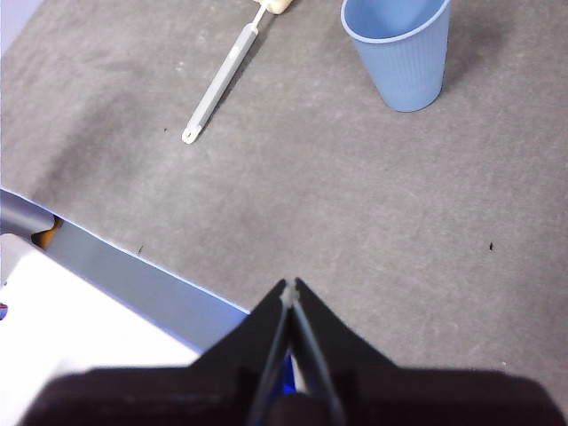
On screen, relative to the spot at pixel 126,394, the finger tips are higher.
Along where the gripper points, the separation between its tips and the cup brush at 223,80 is 39.2 centimeters.
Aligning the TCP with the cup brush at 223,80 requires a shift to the left.
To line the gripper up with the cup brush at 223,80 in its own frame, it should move 8.1 centimeters left and 4.6 centimeters up.
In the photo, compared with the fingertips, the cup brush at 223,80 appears higher.
